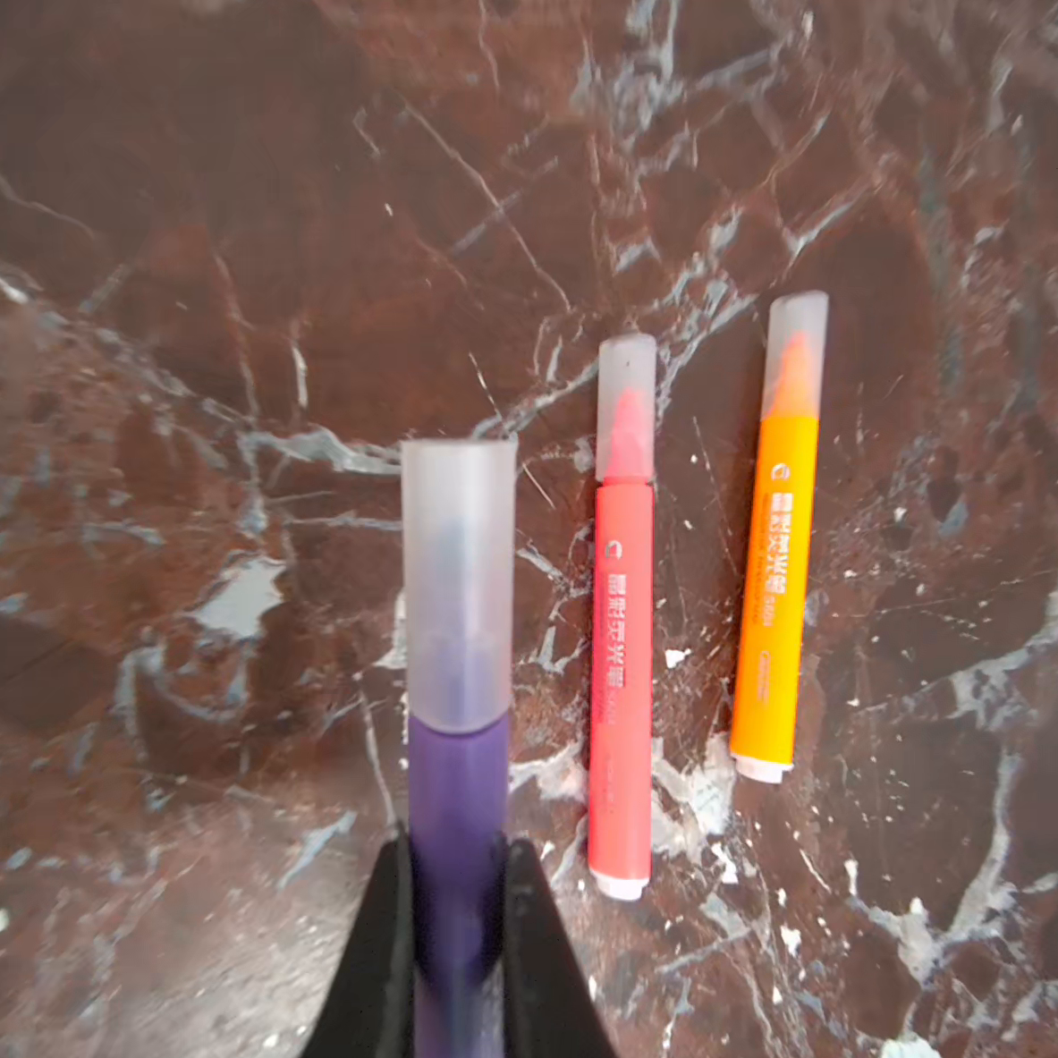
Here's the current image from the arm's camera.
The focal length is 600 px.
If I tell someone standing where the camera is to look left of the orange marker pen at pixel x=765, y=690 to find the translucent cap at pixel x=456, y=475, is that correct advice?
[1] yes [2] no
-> 1
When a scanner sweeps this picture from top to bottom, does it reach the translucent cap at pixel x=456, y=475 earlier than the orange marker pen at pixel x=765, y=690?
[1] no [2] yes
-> 2
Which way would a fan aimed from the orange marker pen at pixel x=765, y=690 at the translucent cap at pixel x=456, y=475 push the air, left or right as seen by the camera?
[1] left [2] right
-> 1
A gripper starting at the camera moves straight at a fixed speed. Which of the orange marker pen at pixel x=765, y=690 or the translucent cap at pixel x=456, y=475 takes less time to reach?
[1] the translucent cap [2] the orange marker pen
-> 1
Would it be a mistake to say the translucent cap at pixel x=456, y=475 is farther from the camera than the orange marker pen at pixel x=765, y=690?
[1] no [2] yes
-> 2
